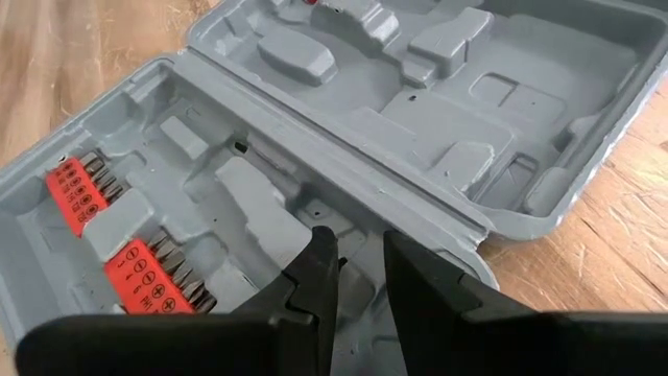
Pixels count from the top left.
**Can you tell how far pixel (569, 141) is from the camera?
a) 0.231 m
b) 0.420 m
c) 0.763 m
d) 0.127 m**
d)

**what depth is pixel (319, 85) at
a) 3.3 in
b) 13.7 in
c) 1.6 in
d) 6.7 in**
d)

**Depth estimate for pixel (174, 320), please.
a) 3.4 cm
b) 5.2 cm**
a)

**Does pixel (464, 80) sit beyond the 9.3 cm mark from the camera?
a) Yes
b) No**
a)

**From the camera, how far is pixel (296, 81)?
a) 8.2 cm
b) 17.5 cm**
b)

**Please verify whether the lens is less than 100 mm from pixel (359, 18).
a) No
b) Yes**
a)

